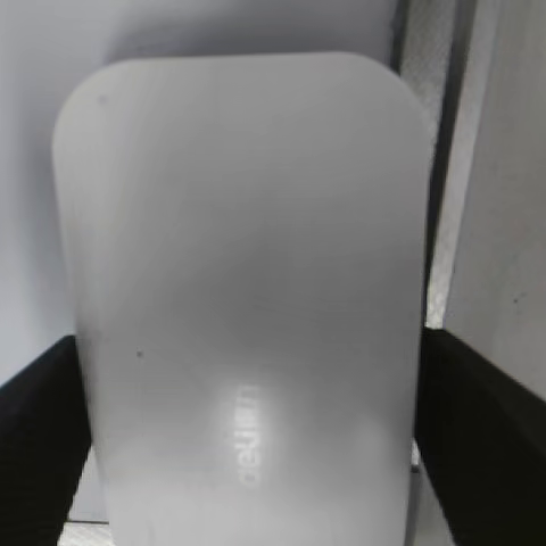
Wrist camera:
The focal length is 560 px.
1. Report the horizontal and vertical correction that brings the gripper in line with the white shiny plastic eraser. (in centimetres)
Left 0.2 centimeters, up 2.5 centimeters
